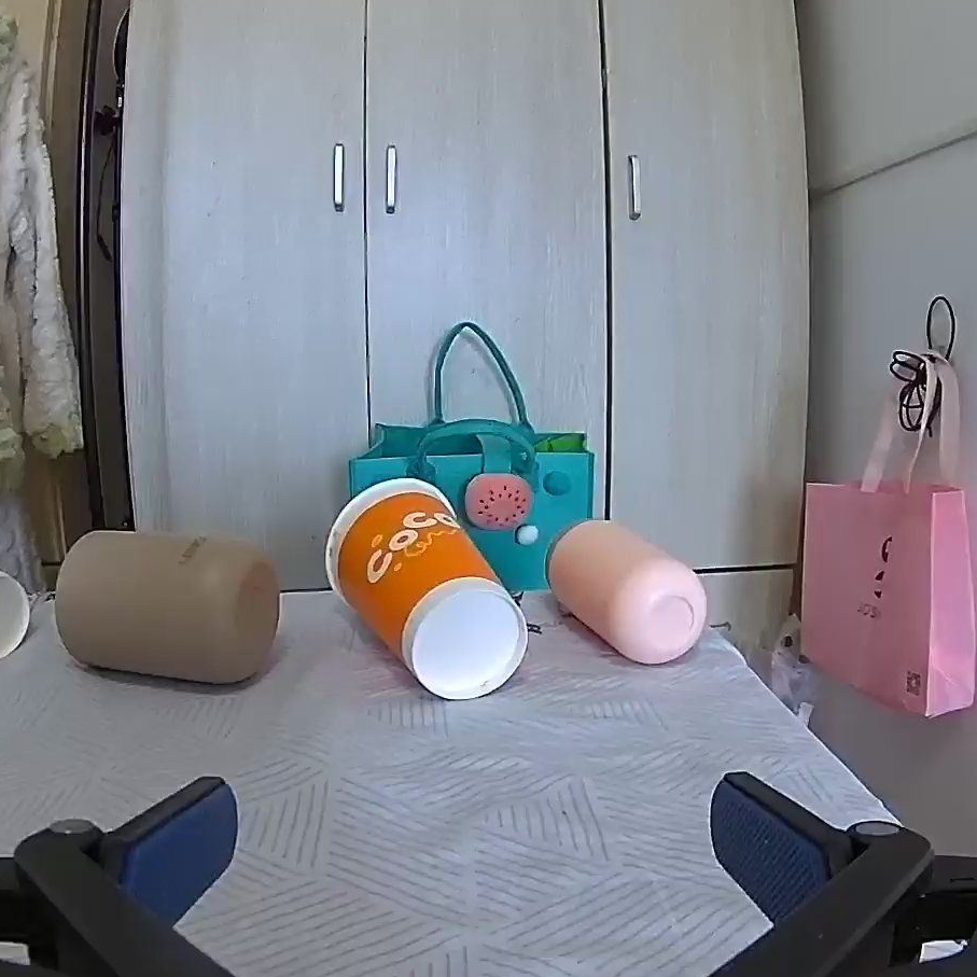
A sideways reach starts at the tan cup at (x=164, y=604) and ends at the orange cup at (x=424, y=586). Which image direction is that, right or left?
right
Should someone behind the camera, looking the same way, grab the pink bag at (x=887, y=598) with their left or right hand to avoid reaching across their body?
right
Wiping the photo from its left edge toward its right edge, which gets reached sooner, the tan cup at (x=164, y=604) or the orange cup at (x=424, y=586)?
the tan cup
